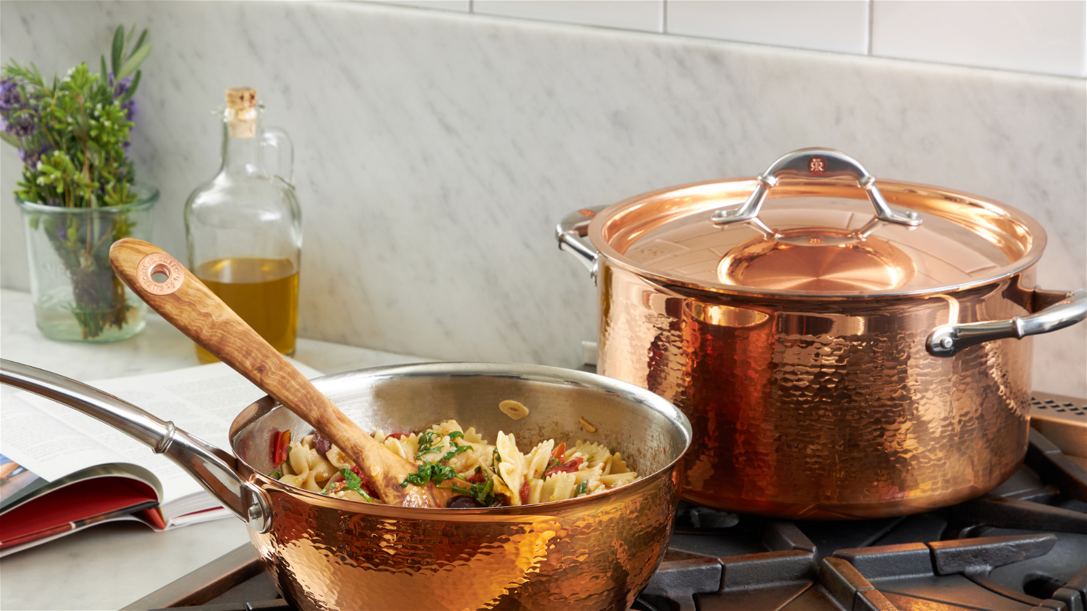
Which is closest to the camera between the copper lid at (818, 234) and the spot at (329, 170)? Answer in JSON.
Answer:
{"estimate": "copper lid at (818, 234)"}
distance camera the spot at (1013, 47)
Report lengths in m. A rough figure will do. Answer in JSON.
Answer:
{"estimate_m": 0.96}
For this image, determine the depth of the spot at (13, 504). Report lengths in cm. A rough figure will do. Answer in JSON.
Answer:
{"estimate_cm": 89}
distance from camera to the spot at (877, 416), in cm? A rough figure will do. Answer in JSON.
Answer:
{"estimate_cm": 81}
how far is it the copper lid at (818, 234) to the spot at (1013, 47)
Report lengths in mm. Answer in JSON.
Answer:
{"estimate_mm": 211}
